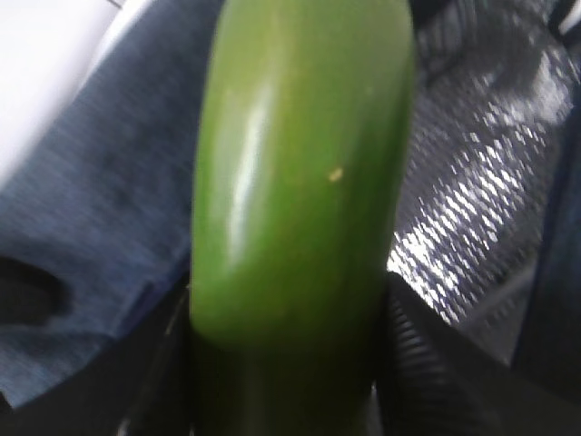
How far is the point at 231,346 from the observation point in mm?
87

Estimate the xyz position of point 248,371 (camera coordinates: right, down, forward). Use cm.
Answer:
(-0.9, 3.4, 8.9)

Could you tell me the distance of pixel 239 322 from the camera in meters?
0.09

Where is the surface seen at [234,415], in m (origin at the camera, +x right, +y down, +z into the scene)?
(-0.012, 0.044, 0.092)

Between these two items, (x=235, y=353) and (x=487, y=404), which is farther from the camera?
(x=235, y=353)

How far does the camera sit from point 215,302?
86mm

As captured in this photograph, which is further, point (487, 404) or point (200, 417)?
point (200, 417)

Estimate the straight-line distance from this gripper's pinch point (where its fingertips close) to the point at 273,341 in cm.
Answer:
3.6

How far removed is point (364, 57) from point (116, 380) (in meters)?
0.07

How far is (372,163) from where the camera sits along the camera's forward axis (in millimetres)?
81

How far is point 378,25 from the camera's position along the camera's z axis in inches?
3.13

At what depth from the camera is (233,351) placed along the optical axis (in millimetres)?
88

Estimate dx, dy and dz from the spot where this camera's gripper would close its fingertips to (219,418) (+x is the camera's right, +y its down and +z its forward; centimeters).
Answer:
(-1.4, 2.0, -2.8)

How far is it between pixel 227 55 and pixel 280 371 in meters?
0.06

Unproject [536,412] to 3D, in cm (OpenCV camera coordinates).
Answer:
(3.3, 2.8, 6.0)

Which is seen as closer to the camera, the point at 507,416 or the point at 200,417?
the point at 507,416

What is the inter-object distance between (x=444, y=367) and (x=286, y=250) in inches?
1.27

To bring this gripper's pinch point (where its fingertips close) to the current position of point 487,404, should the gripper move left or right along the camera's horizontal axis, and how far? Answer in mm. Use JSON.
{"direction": "right", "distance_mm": 28}

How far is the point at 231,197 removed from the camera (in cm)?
8.0

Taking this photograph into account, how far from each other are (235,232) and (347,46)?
3.8cm

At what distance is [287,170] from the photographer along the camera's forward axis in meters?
0.08

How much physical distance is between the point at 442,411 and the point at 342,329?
2.7 centimetres

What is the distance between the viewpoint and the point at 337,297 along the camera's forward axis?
0.09 meters

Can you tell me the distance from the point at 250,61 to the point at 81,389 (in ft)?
0.19
